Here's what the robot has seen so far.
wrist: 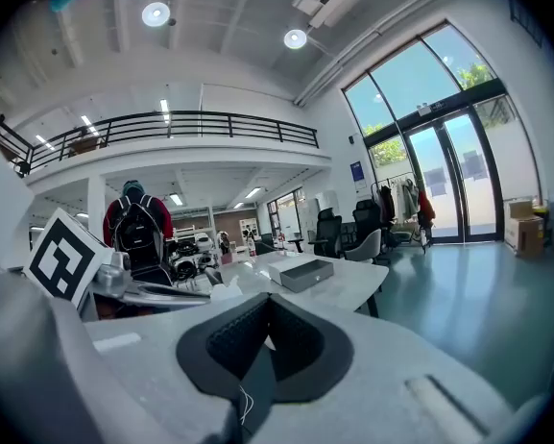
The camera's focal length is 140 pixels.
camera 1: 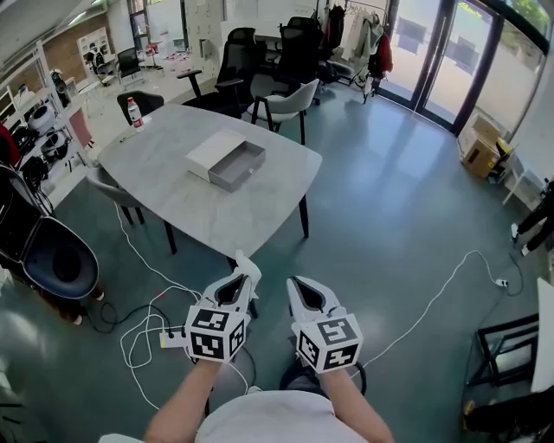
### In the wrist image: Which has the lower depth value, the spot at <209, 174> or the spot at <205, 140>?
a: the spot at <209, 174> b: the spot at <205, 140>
b

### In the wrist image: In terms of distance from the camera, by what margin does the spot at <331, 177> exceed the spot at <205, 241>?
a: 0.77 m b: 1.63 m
b

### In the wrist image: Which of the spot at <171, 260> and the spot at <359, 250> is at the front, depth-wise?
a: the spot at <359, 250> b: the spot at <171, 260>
a

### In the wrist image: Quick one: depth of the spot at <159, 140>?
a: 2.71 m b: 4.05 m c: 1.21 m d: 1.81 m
d

